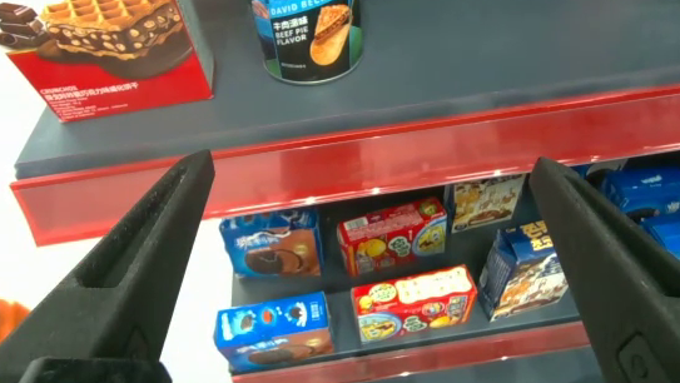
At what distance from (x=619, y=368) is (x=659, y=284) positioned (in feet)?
0.064

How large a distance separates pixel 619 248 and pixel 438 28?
0.222 m

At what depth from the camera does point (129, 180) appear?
217 mm

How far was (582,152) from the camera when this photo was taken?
0.234 metres

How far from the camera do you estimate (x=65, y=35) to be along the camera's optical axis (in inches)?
7.74

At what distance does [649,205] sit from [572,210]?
0.546 meters

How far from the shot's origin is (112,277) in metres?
0.082

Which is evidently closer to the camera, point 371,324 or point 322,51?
point 322,51

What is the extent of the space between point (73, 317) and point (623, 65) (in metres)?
0.283

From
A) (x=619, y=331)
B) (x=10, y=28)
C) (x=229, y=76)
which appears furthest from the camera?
(x=229, y=76)

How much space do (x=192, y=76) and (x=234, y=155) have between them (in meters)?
0.055

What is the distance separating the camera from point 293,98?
0.774 feet

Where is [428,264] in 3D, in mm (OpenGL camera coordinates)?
(133, -110, -612)

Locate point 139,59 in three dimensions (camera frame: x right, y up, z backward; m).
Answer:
(-0.105, 0.070, -0.213)

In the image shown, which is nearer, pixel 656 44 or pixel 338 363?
pixel 656 44

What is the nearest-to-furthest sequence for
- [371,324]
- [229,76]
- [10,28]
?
[10,28] → [229,76] → [371,324]

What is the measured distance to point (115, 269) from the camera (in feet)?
0.274

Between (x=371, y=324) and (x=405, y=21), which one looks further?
(x=371, y=324)

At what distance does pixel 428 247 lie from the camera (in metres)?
0.601

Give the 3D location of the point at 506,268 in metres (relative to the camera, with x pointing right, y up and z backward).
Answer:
(0.189, -0.087, -0.461)

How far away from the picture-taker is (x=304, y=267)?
59.5cm

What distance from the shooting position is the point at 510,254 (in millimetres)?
453

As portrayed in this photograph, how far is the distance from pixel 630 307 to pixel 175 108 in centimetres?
23.1
